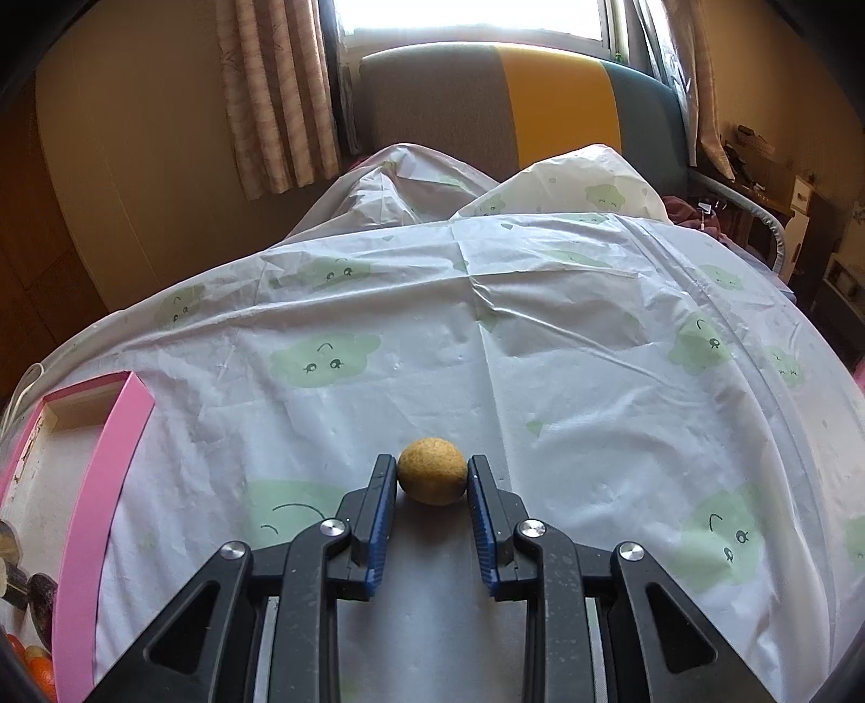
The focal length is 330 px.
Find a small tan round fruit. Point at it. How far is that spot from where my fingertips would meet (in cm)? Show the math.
Where the fingertips would meet: pixel (432, 469), depth: about 12.9 cm
Small tan round fruit: pixel (431, 467), depth: about 11.1 cm
Forward = object depth - fingertip depth = 11.1 - 12.9 = -1.8 cm
Right of the fingertips: about -0.1 cm
Down from the fingertips: about -0.6 cm
Distance = sqrt(forward^2 + right^2 + down^2) = sqrt((-1.8)^2 + (-0.1)^2 + (-0.6)^2) = 1.9 cm
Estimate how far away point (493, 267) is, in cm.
20.7
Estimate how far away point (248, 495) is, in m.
0.13
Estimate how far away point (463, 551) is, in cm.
10.6
